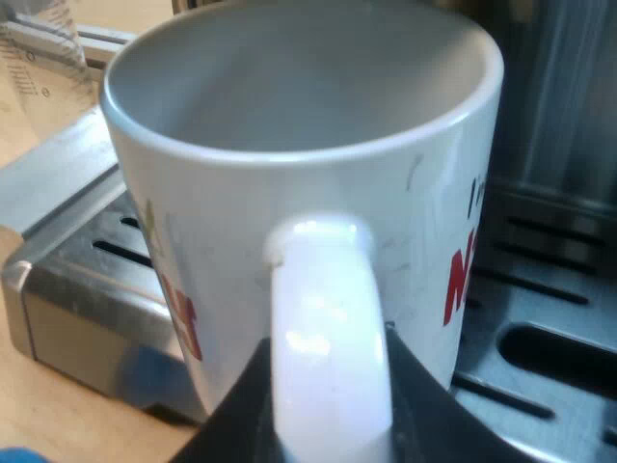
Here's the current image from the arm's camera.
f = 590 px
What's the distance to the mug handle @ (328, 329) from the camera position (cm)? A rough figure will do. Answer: Approximately 8 centimetres.
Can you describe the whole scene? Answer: A white mug with printed lettering fills much of the view, its handle pointing toward the camera between dark gripper fingers. Behind it is a shiny metal tray with slots, resting on a light brown surface. A clear container with markings is partly visible at the upper left, and a bit of something blue shows at the lower left.
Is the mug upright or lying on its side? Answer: The mug is upright.
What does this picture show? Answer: A white mug with red and dark lettering is seen up close, with its handle facing the camera, by a slotted metal tray.
